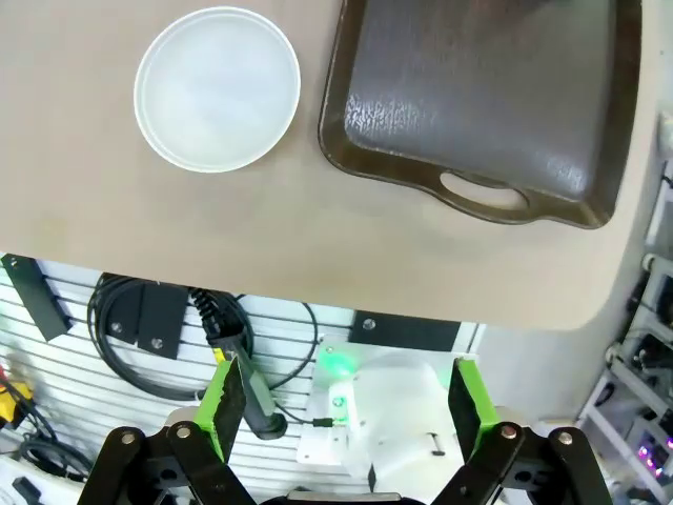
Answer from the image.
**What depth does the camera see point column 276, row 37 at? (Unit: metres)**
around 0.233 m

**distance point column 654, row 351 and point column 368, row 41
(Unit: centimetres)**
around 199.5 cm

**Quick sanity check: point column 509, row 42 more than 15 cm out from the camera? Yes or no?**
yes

